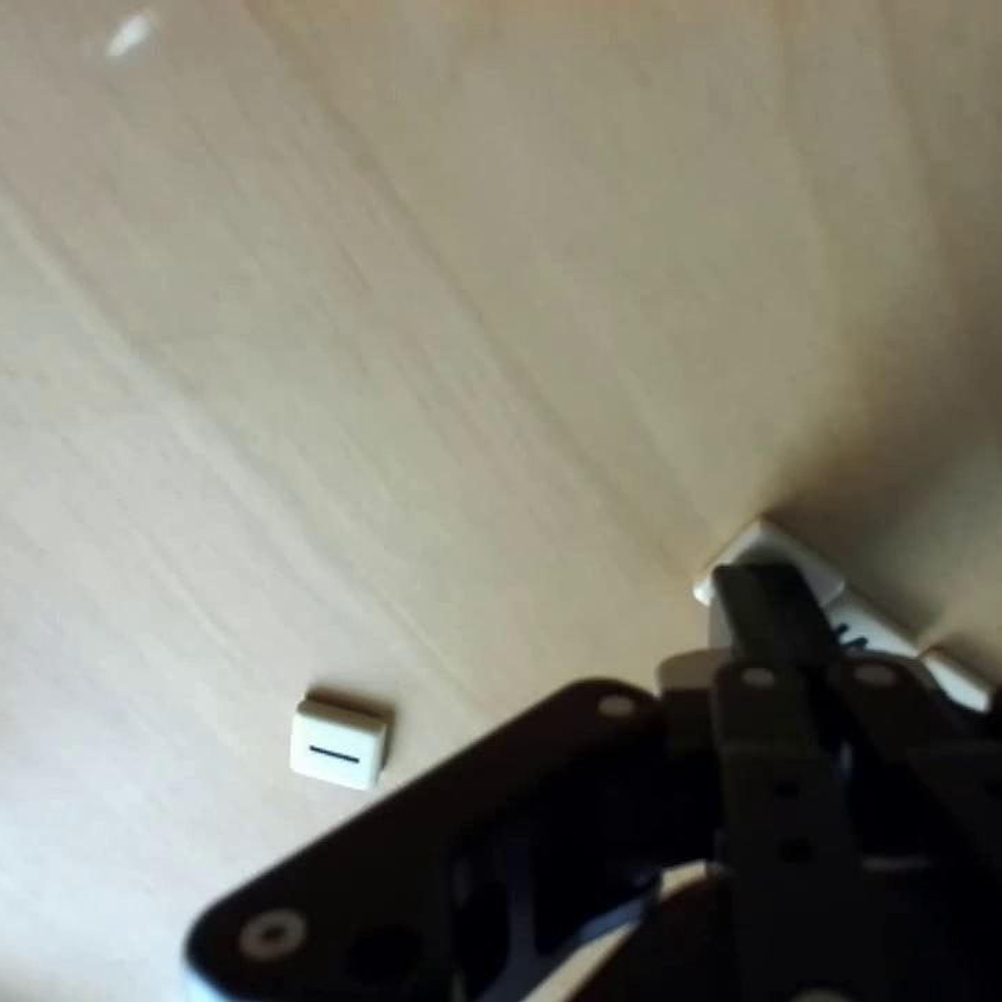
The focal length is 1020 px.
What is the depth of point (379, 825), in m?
0.099
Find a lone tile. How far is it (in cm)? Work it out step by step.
Pixel: (337, 745)
Endpoints: (292, 732), (381, 757)
Span in the image = √((381 - 292)² + (757 - 732)²) = 92 px
Actual span ≈ 1.8 cm
Depth = focal length · actual span / span in the image = 1020 · 1.8 / 92 = 20.0 cm
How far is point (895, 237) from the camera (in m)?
0.139
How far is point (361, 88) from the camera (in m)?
0.140
